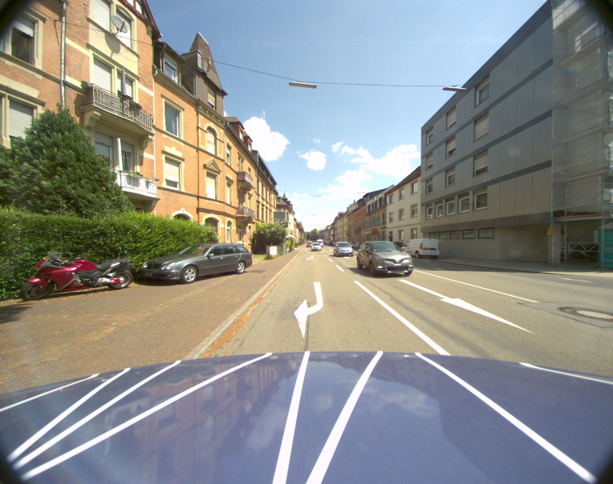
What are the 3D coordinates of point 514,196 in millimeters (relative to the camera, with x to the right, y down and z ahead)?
(13287, -3050, 13805)

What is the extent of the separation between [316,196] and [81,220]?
89.6 feet

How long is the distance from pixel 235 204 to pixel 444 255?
21200 millimetres

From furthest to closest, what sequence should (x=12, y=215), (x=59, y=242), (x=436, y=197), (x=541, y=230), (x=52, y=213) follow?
(x=436, y=197)
(x=541, y=230)
(x=52, y=213)
(x=59, y=242)
(x=12, y=215)

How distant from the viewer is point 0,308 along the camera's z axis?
5116mm

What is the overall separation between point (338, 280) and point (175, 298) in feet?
19.8

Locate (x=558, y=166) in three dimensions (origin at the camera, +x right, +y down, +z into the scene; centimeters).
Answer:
(1301, -405, 1114)

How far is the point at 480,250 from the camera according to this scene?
17070 millimetres

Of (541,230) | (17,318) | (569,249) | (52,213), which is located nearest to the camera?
(17,318)

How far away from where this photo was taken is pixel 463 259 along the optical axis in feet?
58.3

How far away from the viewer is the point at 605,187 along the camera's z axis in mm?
9521

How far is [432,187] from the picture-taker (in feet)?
77.0

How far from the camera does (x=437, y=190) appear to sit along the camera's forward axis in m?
21.9

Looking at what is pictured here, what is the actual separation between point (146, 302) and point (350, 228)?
70.9 m

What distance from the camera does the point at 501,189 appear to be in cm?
1472

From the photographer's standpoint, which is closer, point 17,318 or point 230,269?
point 17,318

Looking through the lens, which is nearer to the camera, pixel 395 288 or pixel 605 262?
pixel 395 288

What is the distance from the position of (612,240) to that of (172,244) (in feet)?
64.8

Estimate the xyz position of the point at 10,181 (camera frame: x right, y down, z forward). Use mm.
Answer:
(-8063, -1707, 5842)

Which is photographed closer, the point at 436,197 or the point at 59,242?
the point at 59,242

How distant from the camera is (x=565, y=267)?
11.4 m

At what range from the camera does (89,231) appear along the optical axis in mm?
6436

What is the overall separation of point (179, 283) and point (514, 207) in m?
19.0
